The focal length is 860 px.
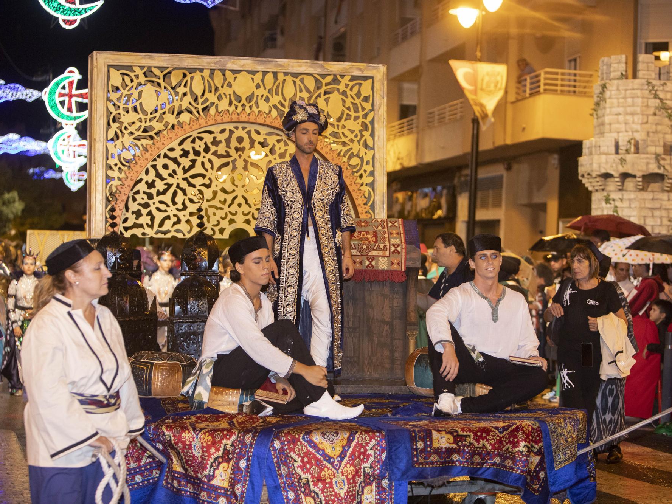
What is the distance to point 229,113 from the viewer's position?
8520mm

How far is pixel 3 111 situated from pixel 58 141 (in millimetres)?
8883

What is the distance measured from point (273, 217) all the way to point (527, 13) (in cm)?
1438

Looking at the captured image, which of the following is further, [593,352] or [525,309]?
[593,352]

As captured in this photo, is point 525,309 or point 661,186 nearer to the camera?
point 525,309

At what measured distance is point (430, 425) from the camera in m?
4.75

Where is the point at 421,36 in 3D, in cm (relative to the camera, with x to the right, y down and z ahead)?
(234, -592, 2359)

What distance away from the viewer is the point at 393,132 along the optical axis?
86.4ft

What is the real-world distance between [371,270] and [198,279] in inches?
60.0

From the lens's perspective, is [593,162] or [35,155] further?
[35,155]

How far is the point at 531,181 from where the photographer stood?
67.4 feet

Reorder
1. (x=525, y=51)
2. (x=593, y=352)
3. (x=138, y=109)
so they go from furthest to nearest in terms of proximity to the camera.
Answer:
1. (x=525, y=51)
2. (x=138, y=109)
3. (x=593, y=352)

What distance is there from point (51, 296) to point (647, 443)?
5945mm

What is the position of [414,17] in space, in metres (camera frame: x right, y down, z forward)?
(2.32, -6.93, 25.43)

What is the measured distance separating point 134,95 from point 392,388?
12.4ft

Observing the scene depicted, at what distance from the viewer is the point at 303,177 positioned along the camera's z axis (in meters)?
6.51

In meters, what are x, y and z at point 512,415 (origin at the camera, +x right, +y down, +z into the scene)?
(1.06, 0.98, 5.14)

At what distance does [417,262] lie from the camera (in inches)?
303

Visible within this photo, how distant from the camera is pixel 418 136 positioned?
24070mm

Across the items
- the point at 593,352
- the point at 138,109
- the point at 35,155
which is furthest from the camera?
the point at 35,155

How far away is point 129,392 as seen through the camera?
3.90 meters

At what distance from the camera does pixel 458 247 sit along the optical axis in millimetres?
6923

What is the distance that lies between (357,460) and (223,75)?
16.8 ft
